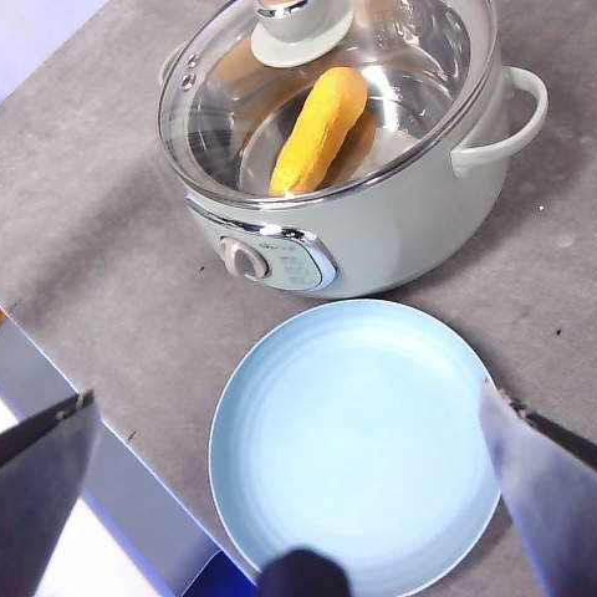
(1) What is the full left/right, up/down, forward/back move of the jaws toward the plate at (351, 442)? Report lengths in cm. Leave out the unit. Positive means left and up and forward.
Solution: [-4.1, -16.2, 21.0]
